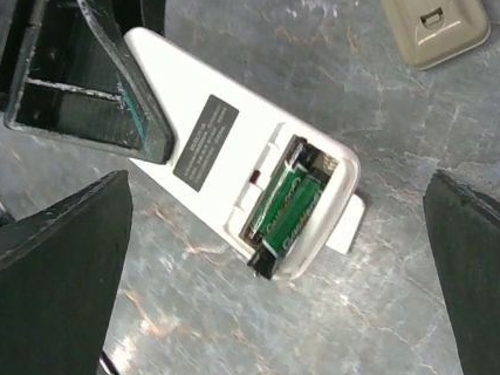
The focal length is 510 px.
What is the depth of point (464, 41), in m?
0.27
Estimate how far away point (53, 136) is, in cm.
22.5
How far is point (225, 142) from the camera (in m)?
0.20
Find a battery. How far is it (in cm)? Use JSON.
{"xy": [287, 225], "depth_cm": 17.9}
